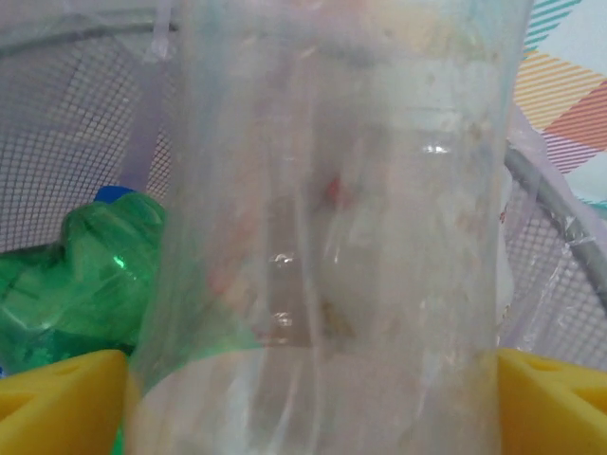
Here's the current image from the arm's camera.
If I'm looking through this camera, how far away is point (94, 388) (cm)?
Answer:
About 7.9 cm
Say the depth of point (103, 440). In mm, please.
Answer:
About 83 mm
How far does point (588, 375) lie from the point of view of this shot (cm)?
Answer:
About 7.3 cm
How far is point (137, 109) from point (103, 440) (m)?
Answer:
About 0.129 m
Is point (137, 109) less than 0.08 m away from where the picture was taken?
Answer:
Nope
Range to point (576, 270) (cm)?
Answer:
About 12.9 cm
